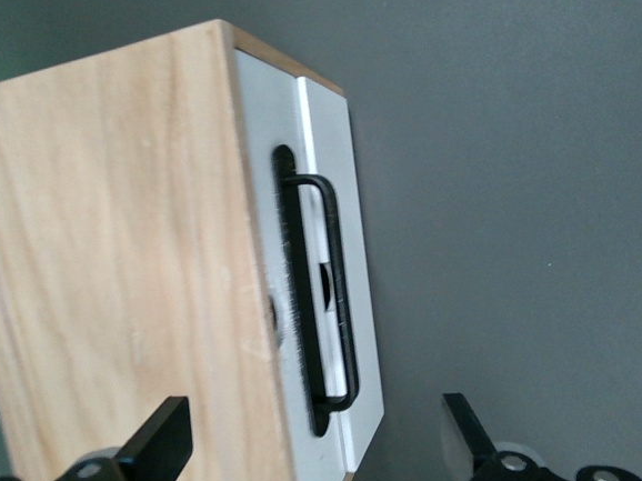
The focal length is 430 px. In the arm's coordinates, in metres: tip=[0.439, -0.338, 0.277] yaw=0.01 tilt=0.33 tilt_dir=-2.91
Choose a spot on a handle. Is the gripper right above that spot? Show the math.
Handle: pixel (324, 404)
Where the gripper would land: (424, 278)
Error right in the picture ~ -0.049 m
Error up in the picture ~ -0.065 m
Picture right, in the arm's axes = (cos(yaw), sin(yaw)) = (cos(0.01), sin(0.01)) = (1.000, 0.010)
Picture up, in the arm's axes = (-sin(yaw), cos(yaw)) = (-0.010, 1.000)
Move = error right * picture right + error up * picture up = -0.049 * (1.000, 0.010) + (-0.065) * (-0.010, 1.000) = (-0.048, -0.065) m
Target = tip + move = (0.439, -0.338) + (-0.048, -0.065) = (0.391, -0.403) m
Length of the move = sqrt((-0.048)**2 + (-0.065)**2) = 0.081 m
Lined up (within 0.02 m)? 0.081 >= 0.02, so no
